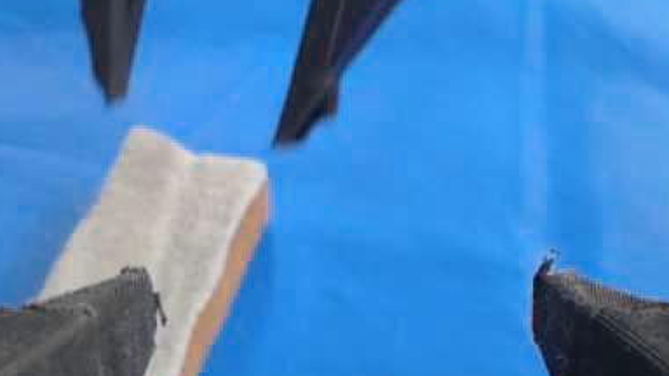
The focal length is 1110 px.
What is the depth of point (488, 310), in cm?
41.1
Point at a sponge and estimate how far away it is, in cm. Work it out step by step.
Location: (183, 216)
Edges: (71, 237), (229, 310)
Apparent size = sqrt((229 - 71)^2 + (310 - 237)^2) = 174 px
Actual size ≈ 5.9 cm
Depth = focal length * actual size / apparent size = 1110 * 5.9 / 174 = 37.6 cm
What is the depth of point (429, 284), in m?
0.415
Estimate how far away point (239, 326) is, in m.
0.390
